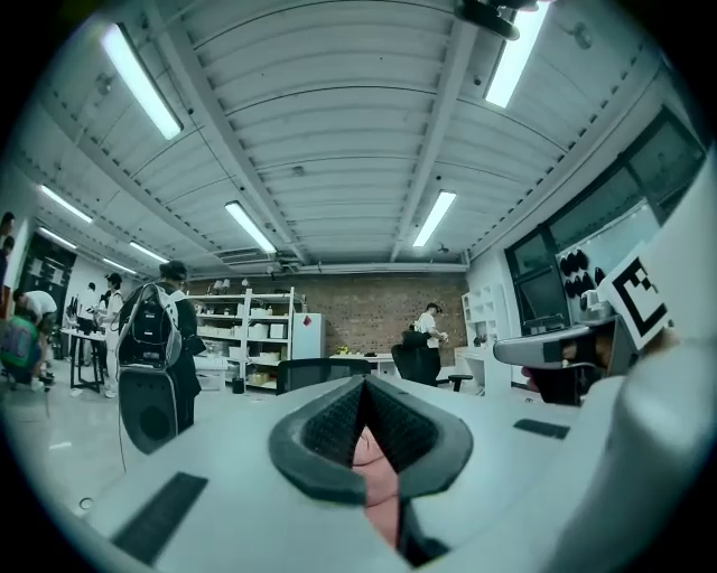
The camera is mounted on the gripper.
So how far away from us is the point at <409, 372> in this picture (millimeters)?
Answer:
1358 millimeters.
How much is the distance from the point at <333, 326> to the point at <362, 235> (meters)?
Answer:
1.900 meters.
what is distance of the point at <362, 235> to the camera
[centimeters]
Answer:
294.0 centimeters.
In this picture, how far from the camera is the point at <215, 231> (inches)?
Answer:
95.6 inches.
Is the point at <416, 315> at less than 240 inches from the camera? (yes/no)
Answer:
Yes.
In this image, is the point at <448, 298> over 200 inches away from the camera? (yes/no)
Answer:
No.
